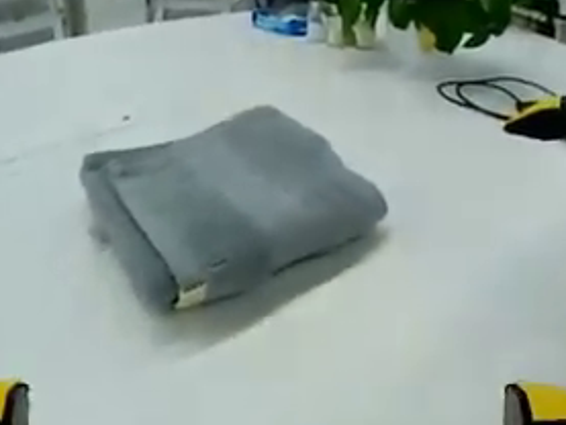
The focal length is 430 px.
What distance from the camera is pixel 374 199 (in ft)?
1.052

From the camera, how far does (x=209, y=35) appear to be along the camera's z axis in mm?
896

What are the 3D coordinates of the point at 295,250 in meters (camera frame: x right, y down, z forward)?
(0.008, 0.025, 0.282)

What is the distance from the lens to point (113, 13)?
7.548 feet

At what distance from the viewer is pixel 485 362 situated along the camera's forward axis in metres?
0.235

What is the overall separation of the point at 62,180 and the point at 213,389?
26.8cm

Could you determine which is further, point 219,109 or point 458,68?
point 458,68

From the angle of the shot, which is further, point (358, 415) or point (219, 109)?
point (219, 109)

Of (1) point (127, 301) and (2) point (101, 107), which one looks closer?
(1) point (127, 301)

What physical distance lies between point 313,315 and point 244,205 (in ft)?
0.281

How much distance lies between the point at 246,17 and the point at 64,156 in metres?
0.852

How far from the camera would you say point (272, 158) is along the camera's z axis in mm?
331

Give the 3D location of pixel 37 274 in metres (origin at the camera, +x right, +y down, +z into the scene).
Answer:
(-0.176, 0.047, 0.274)

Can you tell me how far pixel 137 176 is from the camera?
0.318m

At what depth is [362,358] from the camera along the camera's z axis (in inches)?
9.41

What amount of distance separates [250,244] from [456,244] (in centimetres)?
17.6

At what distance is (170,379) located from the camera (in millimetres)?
220

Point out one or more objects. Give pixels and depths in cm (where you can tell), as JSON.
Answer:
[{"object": "black cable", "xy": [487, 90]}, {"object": "white table", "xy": [258, 411], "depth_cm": 20.7}, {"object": "grey towel", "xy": [233, 203], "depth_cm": 28.9}]
